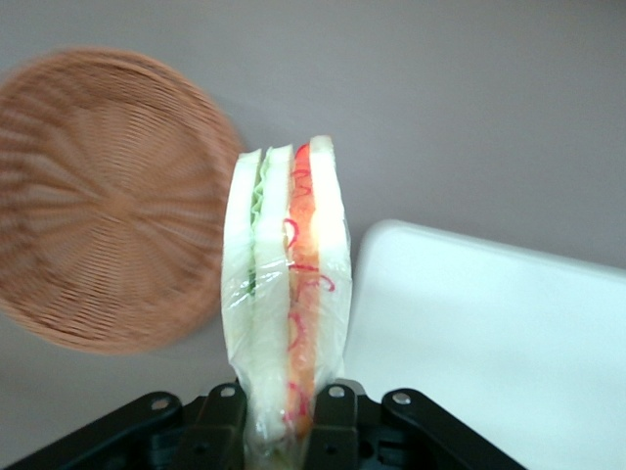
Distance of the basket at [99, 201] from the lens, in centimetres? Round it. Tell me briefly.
Along the camera's viewing axis, the basket at [99, 201] is 40 centimetres out.
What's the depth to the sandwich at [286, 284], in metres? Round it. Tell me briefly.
In camera coordinates, the sandwich at [286, 284] has a depth of 0.13 metres.
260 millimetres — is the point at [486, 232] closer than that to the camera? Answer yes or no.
No.
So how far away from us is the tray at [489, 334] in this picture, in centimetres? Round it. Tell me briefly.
From where the picture was taken, the tray at [489, 334] is about 43 centimetres away.
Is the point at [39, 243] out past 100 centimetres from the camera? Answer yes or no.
No.
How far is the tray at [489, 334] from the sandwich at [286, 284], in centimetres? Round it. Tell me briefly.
From the tray at [489, 334] to the sandwich at [286, 284] it is 37 centimetres.
